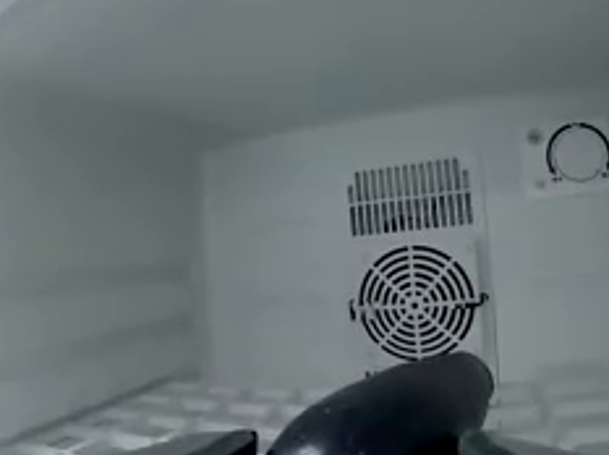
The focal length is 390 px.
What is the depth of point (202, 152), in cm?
31.2
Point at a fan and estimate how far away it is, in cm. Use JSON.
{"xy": [416, 296], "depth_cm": 26.3}
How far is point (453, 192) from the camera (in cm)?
26.5
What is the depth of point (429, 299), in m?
0.260
